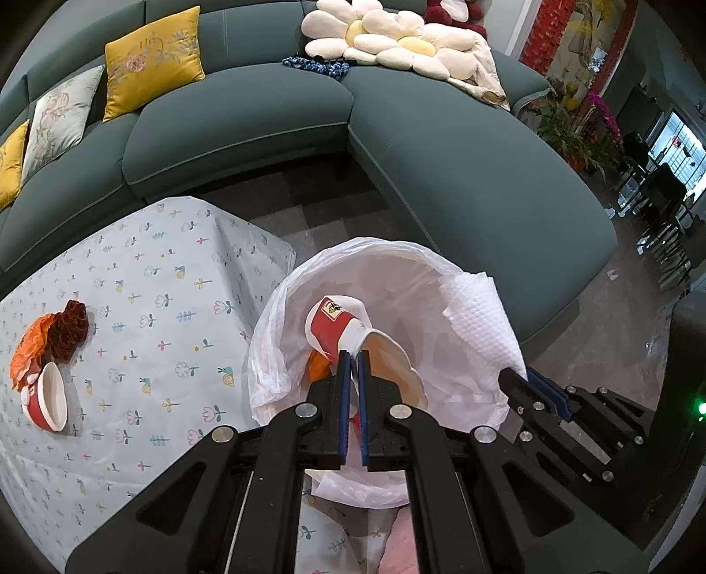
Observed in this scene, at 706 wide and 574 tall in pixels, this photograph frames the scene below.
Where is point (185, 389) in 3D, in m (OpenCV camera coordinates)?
(-0.161, 0.098, 0.210)

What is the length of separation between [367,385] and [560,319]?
3.664 feet

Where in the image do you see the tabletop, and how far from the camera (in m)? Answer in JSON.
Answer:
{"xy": [146, 282], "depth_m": 0.255}

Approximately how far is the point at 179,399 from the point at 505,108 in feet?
4.39

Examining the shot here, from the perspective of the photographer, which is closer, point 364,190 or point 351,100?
point 351,100

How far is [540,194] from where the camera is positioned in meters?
0.53

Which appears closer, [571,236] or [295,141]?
[571,236]

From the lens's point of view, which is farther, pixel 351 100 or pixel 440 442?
pixel 351 100

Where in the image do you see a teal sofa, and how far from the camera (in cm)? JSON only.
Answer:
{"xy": [274, 115], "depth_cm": 60.7}

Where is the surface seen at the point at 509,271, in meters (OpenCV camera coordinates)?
(0.281, -0.027, 0.434)

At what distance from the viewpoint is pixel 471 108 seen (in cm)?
66.9

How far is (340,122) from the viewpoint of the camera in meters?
0.69

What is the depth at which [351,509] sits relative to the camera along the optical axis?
0.771 ft

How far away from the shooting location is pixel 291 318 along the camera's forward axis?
10.42 inches

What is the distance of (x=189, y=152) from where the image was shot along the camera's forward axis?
21.80 inches

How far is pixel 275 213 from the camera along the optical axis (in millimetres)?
896

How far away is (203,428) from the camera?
0.20 m

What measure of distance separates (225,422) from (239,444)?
0.17 meters

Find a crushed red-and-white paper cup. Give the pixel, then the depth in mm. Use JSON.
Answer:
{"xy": [339, 324], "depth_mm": 162}

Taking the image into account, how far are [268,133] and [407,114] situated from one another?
1.230ft
